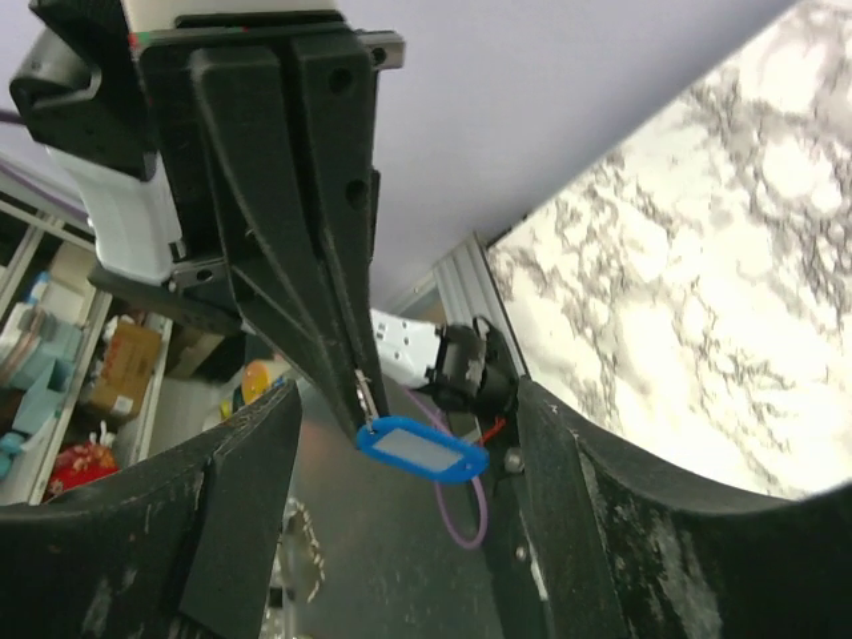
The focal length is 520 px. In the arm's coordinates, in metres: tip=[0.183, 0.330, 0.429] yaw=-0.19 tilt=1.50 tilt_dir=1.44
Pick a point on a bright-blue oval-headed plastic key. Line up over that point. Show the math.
Bright-blue oval-headed plastic key: at (401, 442)
Where the gripper would land: (768, 573)
Error right in the picture: about -0.022 m
Error up in the picture: about -0.003 m
Picture right, in the arm's axes = (cos(yaw), sin(yaw)) = (cos(-0.19), sin(-0.19)) = (0.982, -0.189)
Picture up, in the arm's axes = (-sin(yaw), cos(yaw)) = (0.189, 0.982)
Move = error right * picture right + error up * picture up = -0.022 * (0.982, -0.189) + (-0.003) * (0.189, 0.982) = (-0.022, 0.001) m
New position = tip + move = (0.183, 0.330) + (-0.022, 0.001) = (0.161, 0.331) m
Length of the move = sqrt((-0.022)^2 + 0.001^2) = 0.022 m
Lined up before the move (within 0.02 m)? 0.022 >= 0.02, so no
